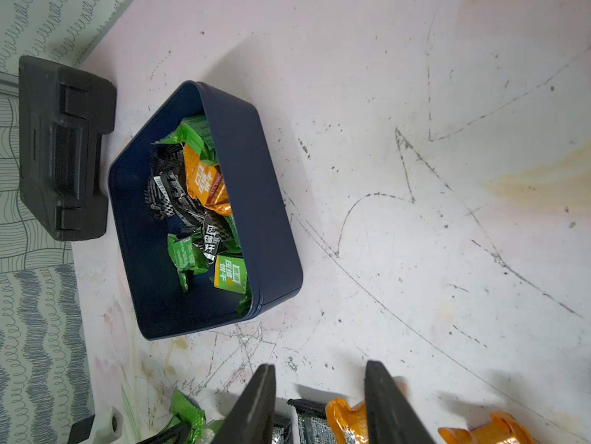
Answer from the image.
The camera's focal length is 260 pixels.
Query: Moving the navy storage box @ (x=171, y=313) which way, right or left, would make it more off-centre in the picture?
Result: left
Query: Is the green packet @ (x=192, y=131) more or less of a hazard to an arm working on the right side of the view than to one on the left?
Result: less
